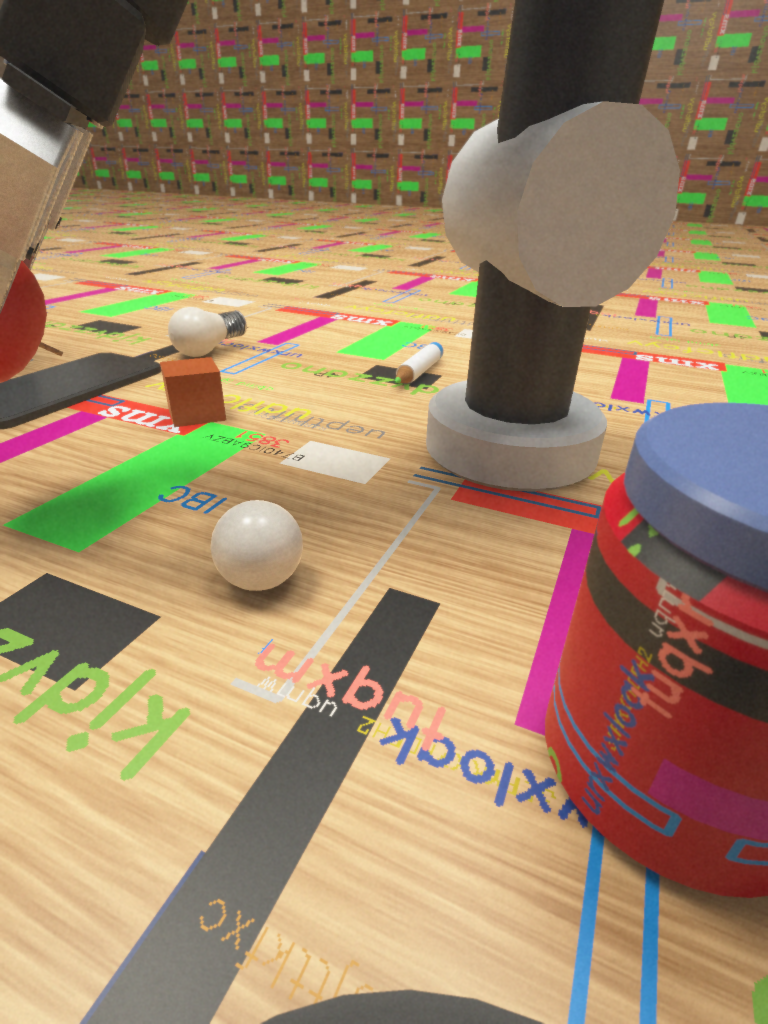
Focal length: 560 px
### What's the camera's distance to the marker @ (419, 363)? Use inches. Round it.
~20in

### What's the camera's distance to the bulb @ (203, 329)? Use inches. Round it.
~21in

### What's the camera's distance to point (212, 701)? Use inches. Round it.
~8in

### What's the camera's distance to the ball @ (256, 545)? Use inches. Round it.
~9in

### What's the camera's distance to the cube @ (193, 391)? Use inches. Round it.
~16in

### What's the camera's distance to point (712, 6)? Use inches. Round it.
~80in

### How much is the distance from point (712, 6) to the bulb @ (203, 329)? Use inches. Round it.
~104in

